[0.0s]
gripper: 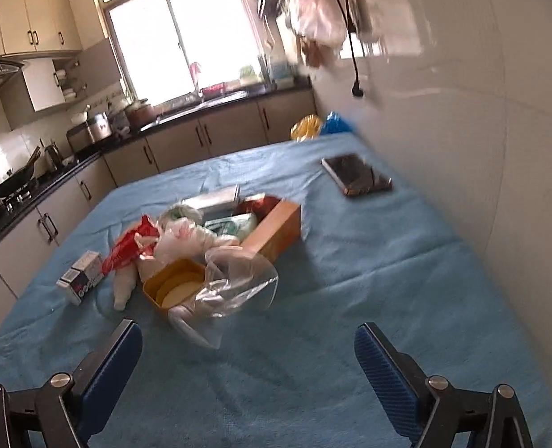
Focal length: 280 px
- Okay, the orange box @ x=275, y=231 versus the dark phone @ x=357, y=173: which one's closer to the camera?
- the orange box
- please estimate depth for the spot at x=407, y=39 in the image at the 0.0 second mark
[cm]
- 43.1 centimetres
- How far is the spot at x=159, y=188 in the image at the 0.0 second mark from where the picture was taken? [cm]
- 63.6 centimetres
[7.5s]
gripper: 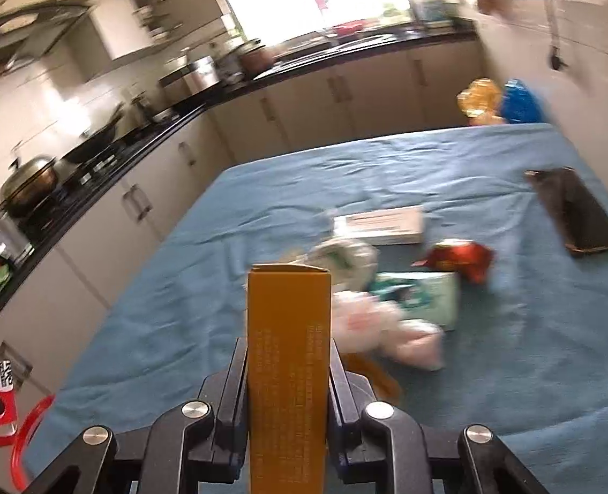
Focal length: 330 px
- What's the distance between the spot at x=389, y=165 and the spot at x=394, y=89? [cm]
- 110.6 centimetres
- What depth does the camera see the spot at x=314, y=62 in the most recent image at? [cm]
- 139.2 centimetres
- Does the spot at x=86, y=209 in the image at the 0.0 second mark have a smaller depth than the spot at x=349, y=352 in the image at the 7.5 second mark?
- no
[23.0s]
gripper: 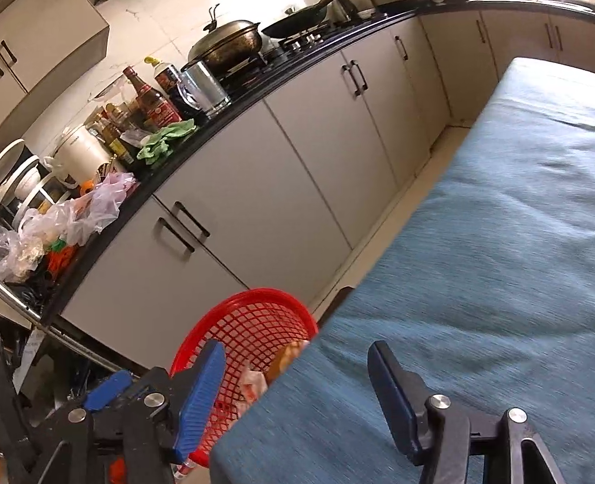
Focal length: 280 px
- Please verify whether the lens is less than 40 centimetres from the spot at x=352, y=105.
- no
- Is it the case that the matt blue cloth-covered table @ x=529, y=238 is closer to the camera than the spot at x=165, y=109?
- yes
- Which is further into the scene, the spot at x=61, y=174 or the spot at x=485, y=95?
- the spot at x=485, y=95
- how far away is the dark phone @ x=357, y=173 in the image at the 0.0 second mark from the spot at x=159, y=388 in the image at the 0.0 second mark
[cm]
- 42.1 centimetres
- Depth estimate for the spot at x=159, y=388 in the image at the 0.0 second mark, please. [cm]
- 18.7 centimetres
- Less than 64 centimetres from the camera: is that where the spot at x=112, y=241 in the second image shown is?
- no
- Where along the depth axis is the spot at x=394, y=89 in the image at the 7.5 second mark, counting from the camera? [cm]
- 137.5 centimetres
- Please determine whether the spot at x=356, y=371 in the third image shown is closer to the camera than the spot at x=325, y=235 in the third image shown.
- yes
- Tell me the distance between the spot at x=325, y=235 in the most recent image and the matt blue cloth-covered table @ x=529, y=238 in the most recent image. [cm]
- 88.0 centimetres
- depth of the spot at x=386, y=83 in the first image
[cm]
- 60.2 centimetres
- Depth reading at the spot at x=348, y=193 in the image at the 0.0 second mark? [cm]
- 40.1 centimetres
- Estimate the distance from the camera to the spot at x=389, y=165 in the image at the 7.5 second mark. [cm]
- 50.0 centimetres
